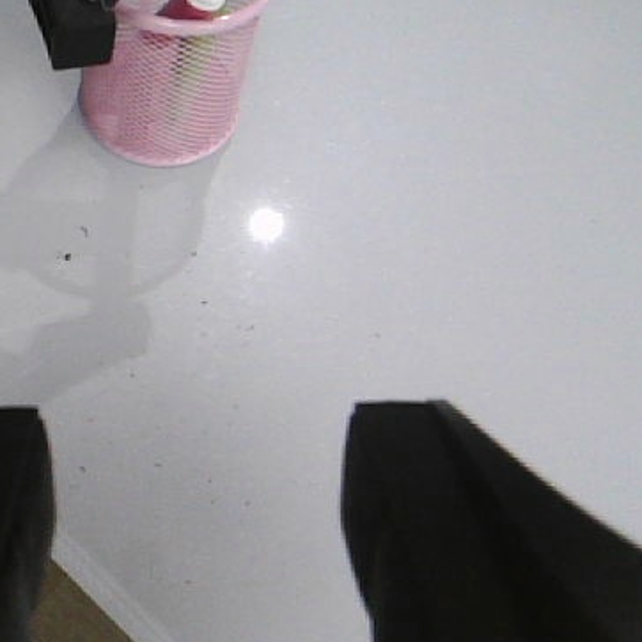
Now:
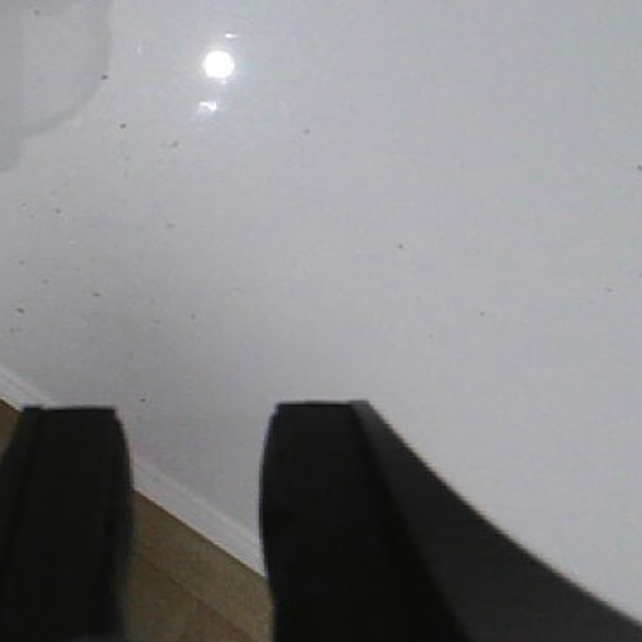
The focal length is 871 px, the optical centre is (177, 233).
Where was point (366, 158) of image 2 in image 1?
[431, 371]
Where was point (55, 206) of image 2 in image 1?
[130, 369]
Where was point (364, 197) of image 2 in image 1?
hidden
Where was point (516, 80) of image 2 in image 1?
[582, 319]
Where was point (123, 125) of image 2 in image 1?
[204, 301]
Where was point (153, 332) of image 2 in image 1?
[205, 511]
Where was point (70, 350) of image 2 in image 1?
[123, 515]
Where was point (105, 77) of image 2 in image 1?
[193, 254]
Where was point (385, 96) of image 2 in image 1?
[455, 314]
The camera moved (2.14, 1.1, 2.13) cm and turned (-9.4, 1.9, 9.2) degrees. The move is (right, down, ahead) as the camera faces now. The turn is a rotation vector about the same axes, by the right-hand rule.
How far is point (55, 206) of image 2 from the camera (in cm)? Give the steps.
Same point in image 1: (130, 369)
Lens distortion: small
Corrected for the turn = (130, 369) rotated by (9.4, -1.9, -9.2) degrees = (113, 234)
Disparity in x = 113 − 55 = 58 px
Pixels from centre = 113 − 177 = -64 px
Depth = (focal length × move right − pixels from centre × move ahead) ÷ disparity = (871 × 2.14 − (-64) × 2.13) ÷ 58 = (1863.94 − (-136.32)) ÷ 58 = 2000.26 ÷ 58 = 34.5 cm
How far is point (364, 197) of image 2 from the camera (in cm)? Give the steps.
Same point in image 1: hidden, so can't triangulate
Estimated depth ≈ 36.3 cm
